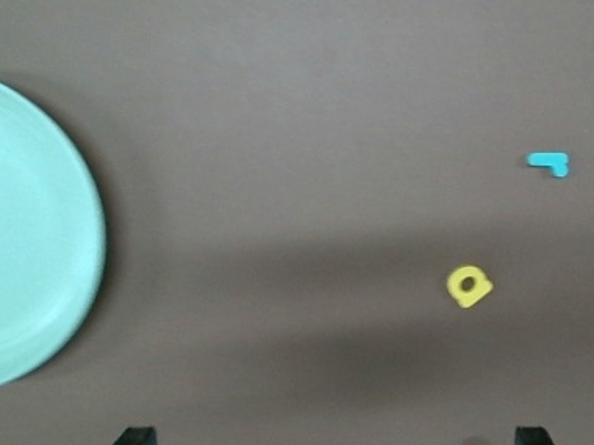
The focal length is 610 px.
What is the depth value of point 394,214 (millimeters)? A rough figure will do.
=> about 392 mm
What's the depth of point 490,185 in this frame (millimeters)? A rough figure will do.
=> about 386 mm
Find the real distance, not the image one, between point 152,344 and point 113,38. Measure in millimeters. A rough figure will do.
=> about 195 mm
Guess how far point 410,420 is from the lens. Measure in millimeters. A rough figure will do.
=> about 409 mm
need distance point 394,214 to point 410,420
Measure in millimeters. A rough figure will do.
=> about 142 mm
